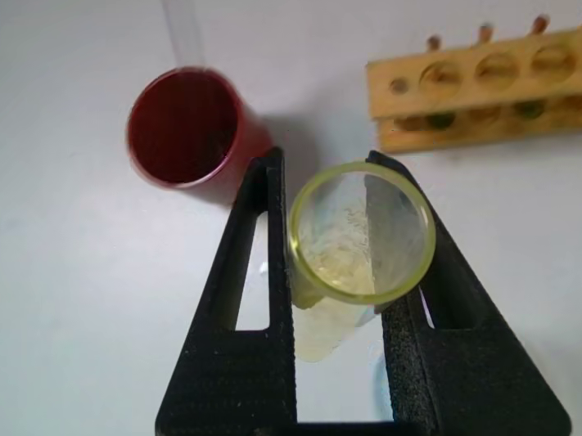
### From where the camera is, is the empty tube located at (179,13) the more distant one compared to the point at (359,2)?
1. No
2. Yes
1. No

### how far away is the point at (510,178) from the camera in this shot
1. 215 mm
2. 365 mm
2. 365 mm

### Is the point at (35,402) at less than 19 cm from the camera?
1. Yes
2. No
2. No

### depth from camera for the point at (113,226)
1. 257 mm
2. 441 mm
2. 441 mm

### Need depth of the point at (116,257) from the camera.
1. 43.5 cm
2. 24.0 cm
1. 43.5 cm

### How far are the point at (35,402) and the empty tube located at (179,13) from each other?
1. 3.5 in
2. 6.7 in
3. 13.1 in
3. 13.1 in

